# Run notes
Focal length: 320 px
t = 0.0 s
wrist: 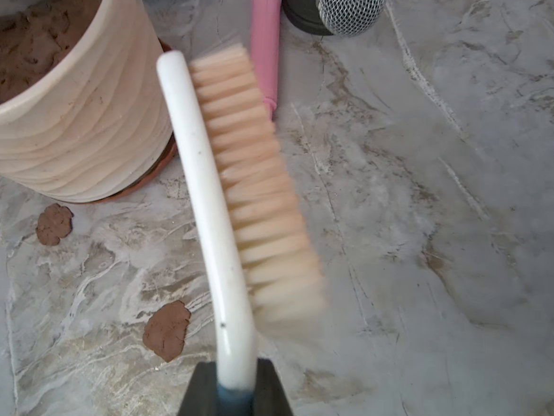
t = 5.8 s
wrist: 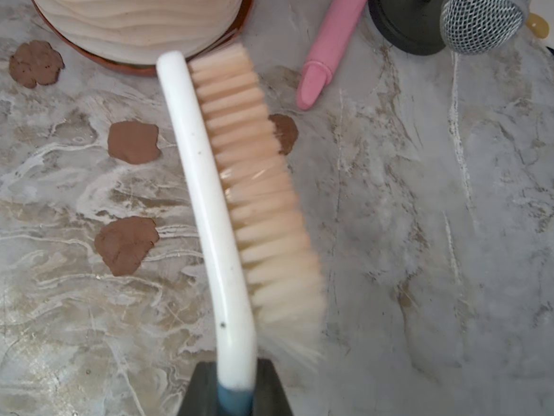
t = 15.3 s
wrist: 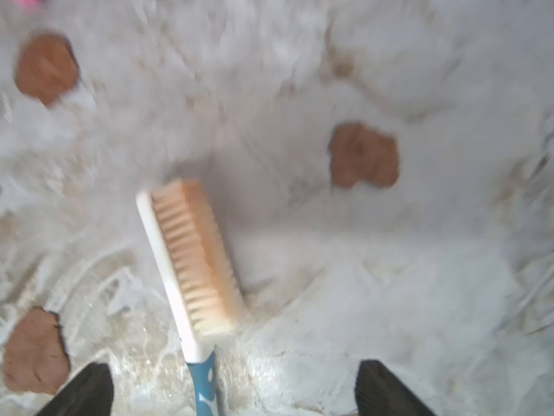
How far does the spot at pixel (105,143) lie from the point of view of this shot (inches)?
From the viewpoint of this photo, the spot at pixel (105,143) is 7.4 in away.
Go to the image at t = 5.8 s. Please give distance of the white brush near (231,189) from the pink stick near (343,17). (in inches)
Measured in 3D, the distance from the white brush near (231,189) to the pink stick near (343,17) is 12.2 in.
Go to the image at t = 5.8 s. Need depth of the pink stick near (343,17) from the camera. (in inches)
As far as I can tell, the pink stick near (343,17) is 13.2 in from the camera.
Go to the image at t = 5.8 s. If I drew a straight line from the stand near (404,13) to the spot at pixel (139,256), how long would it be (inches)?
A straight line from the stand near (404,13) to the spot at pixel (139,256) would be 14.7 in long.
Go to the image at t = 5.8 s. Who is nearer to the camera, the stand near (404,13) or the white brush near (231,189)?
Of the stand near (404,13) and the white brush near (231,189), the one in front from the camera's view is the white brush.
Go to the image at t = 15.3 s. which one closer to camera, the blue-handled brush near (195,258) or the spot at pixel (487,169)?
Of the spot at pixel (487,169) and the blue-handled brush near (195,258), the one nearer the lens is the blue-handled brush near (195,258).
